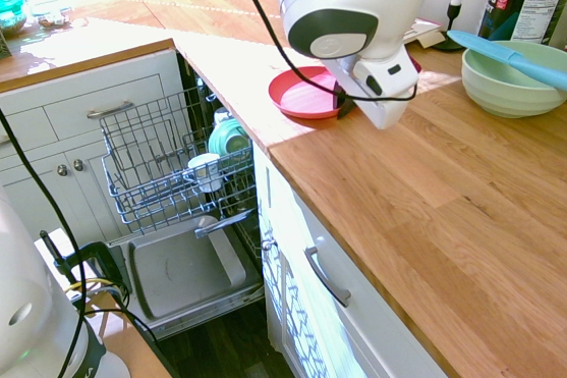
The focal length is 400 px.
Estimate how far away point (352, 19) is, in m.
0.473
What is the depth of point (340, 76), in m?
0.672
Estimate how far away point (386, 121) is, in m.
0.609
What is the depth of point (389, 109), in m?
0.585
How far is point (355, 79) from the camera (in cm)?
63.7
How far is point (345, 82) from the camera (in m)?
0.665
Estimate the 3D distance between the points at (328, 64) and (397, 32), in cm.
18.6
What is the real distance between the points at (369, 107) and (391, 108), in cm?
5.4
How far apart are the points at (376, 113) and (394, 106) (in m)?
0.043
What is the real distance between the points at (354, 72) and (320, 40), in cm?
12.2
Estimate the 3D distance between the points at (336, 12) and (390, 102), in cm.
17.9
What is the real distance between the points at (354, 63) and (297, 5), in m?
0.141
